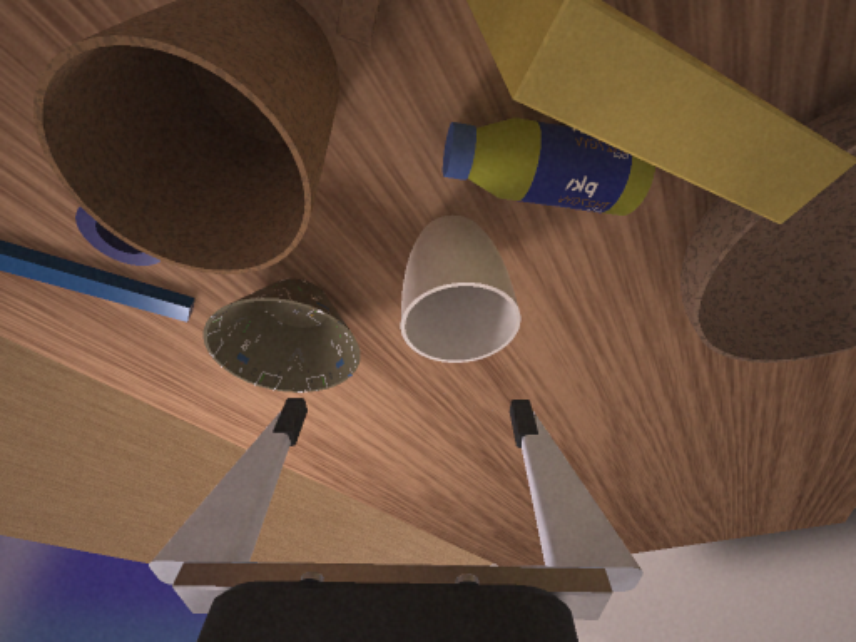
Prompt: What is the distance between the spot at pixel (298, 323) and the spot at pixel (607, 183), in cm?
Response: Approximately 27.0 cm

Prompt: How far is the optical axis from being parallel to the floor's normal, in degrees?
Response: Approximately 48°

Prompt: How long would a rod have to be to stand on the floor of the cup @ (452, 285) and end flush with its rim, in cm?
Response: Approximately 8.1 cm

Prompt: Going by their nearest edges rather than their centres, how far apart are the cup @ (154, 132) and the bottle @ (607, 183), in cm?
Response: Approximately 6.4 cm

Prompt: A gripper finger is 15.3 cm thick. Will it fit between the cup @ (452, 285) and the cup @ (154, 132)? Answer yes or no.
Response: No

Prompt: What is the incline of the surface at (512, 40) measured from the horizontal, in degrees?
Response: Approximately 90°

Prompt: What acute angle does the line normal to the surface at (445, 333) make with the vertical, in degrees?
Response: Approximately 88°

